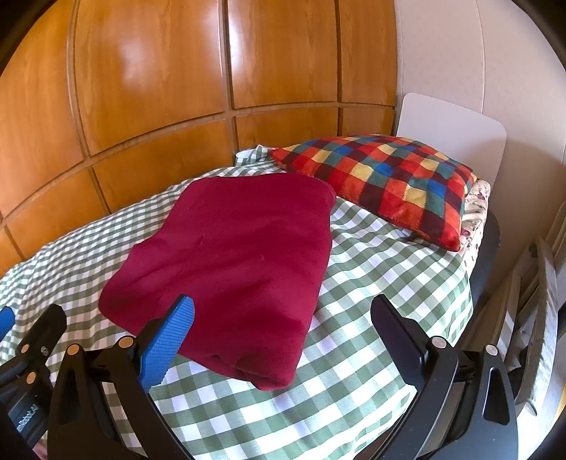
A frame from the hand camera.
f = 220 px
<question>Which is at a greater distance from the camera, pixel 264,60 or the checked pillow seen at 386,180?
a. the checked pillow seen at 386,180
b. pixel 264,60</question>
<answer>b</answer>
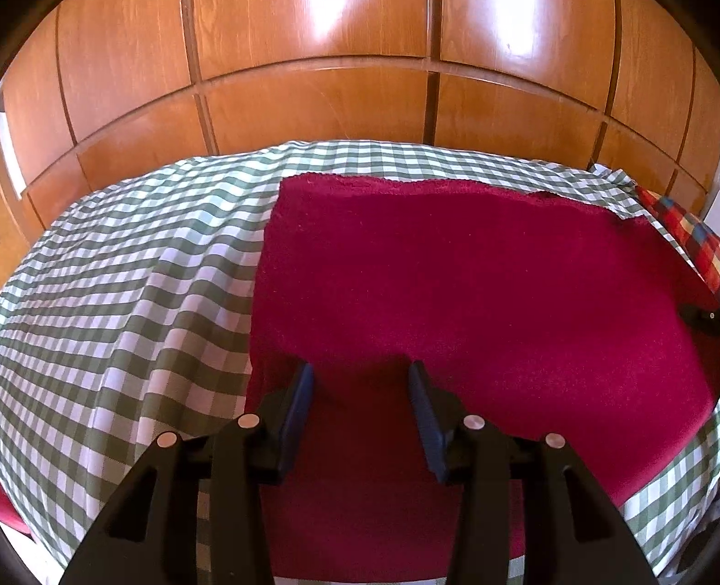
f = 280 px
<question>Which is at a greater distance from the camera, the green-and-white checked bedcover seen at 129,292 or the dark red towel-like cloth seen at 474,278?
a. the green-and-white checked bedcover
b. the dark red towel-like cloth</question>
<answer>a</answer>
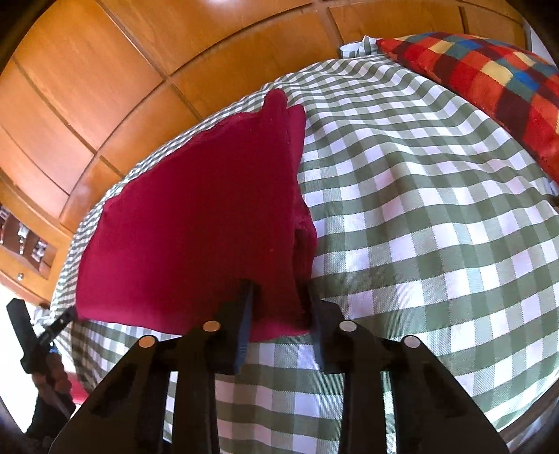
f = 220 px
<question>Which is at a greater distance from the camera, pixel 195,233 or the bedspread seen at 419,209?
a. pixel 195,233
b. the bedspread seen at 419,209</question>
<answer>a</answer>
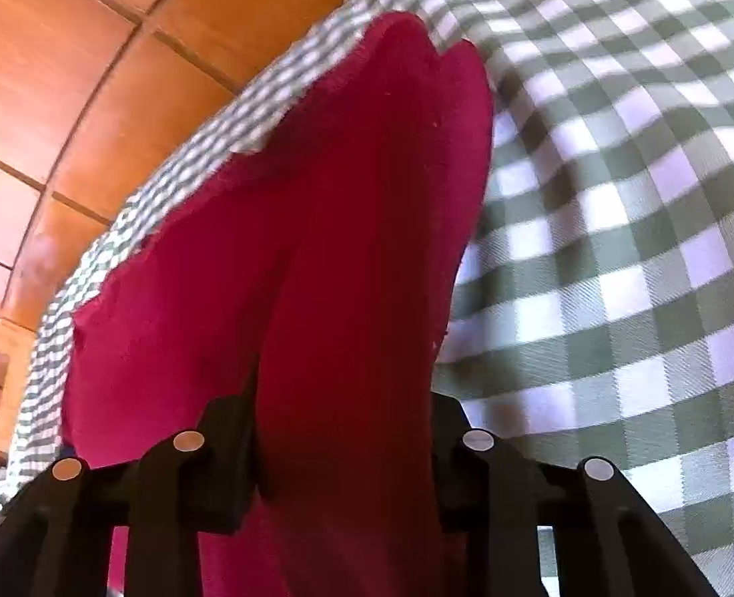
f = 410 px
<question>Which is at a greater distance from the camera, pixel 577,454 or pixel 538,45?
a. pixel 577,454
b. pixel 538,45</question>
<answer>b</answer>
